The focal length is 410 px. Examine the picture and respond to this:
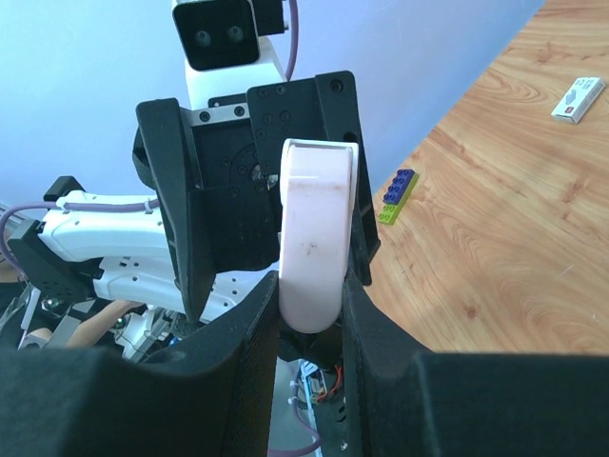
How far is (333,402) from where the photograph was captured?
1.782 ft

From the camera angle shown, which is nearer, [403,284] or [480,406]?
[480,406]

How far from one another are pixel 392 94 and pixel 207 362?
730 mm

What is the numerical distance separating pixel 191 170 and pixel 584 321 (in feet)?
1.141

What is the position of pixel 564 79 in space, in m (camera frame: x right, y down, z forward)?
(0.340, -0.195, 0.510)

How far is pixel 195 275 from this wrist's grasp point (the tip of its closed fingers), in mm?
57

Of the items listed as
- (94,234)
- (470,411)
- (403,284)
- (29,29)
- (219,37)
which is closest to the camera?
(470,411)

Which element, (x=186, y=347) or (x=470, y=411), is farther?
(x=186, y=347)

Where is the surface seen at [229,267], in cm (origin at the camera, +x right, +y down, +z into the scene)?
(-4.3, 2.2, 24.2)

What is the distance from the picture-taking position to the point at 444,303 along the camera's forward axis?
19.03 inches

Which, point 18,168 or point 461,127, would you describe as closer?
point 461,127

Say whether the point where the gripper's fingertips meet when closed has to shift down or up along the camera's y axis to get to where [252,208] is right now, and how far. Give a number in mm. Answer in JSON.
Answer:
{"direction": "up", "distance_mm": 30}

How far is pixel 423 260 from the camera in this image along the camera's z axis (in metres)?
0.551

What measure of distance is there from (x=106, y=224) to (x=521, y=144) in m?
0.498

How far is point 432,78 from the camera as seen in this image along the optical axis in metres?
0.723

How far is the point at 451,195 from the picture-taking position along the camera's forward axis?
57.3 cm

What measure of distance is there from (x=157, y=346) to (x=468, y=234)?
3.960ft

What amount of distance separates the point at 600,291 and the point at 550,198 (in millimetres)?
128

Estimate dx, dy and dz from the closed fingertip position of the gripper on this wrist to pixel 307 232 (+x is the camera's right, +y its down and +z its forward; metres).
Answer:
(-0.002, -0.017, -0.014)

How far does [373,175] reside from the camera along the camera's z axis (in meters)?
0.799

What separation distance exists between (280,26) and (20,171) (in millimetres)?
668

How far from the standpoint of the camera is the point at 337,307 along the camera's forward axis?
5.30 inches

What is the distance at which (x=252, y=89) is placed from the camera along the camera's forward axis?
0.227 m

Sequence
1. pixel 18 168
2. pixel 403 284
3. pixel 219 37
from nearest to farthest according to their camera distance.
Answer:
pixel 219 37
pixel 403 284
pixel 18 168

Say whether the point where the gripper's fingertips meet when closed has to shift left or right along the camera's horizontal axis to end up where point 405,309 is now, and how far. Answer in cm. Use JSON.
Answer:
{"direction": "right", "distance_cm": 13.0}

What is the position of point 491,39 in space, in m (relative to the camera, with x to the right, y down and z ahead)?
(0.332, -0.335, 0.701)

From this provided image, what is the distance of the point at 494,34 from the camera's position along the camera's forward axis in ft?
2.290
